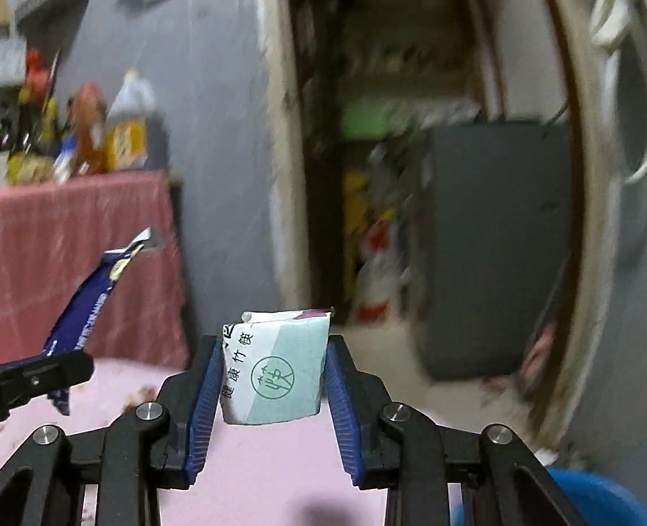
(1) Does the gap between the lens and the point at [338, 2] exceed 300 centimetres? (yes/no)
Solution: no
(2) From this vantage point, how far off is the folded pale-green paper packet at pixel [274, 368] in centimeters? Round it. Tell me briefly.
Solution: The camera is 11 centimetres from the folded pale-green paper packet at pixel [274, 368].
(3) Which one is deeper in the image, the point at [83, 60] or the point at [22, 279]? Tell me briefly.
Solution: It would be the point at [83, 60].
(4) Work out how far the point at [378, 81] is from the camera's viewpoint. Measure in centimeters. Round it. Tell me briefly.
Solution: It's about 175 centimetres away.
